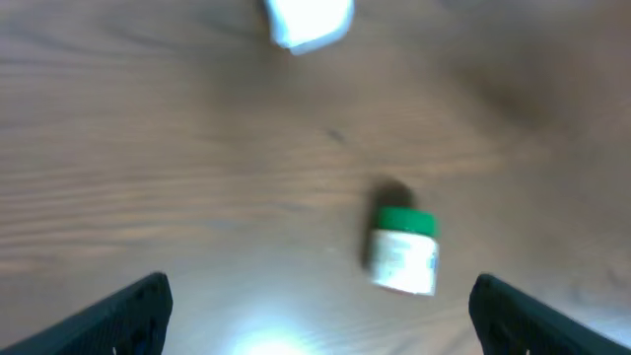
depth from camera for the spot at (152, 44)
~0.365 meters
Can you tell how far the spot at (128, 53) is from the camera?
~0.358 meters
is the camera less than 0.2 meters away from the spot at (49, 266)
no
